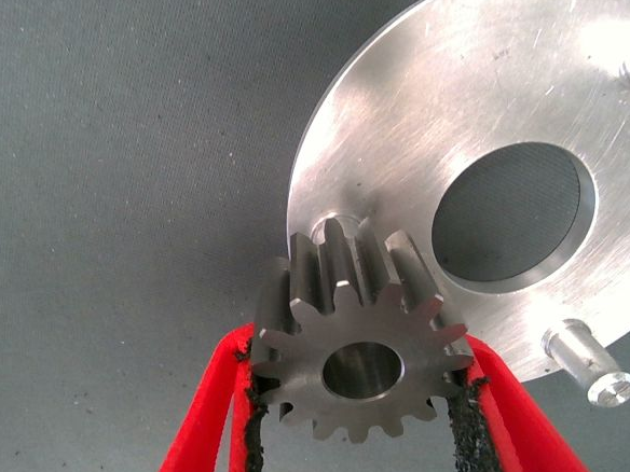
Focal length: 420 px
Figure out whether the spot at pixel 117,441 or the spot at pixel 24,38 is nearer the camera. the spot at pixel 24,38
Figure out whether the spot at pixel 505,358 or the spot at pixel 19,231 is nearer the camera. the spot at pixel 19,231
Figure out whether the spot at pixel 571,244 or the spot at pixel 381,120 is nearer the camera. the spot at pixel 381,120
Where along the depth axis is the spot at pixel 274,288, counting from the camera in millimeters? roughly 82 mm
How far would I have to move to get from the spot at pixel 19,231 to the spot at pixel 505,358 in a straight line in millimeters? roughly 168 mm
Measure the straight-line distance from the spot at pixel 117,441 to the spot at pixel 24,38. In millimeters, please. roughly 145 mm
